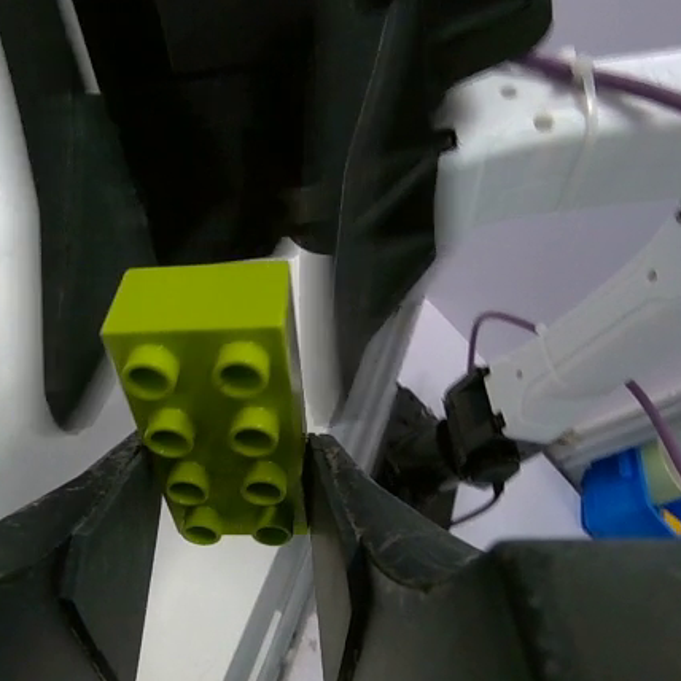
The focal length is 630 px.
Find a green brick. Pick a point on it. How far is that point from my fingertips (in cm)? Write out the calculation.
Where the fingertips would meet: at (234, 445), depth ≈ 14.9 cm
Green brick: at (199, 338), depth ≈ 10.8 cm
Ahead = object depth - fingertip depth = 10.8 - 14.9 = -4.1 cm
Right of the fingertips ≈ -0.5 cm
Down from the fingertips ≈ -2.3 cm
Straight-line distance = sqrt(ahead^2 + right^2 + down^2) = sqrt((-4.1)^2 + (-0.5)^2 + (-2.3)^2) = 4.7 cm
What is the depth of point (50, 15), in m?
0.14
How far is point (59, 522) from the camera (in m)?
0.09
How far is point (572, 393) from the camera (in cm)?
44.7
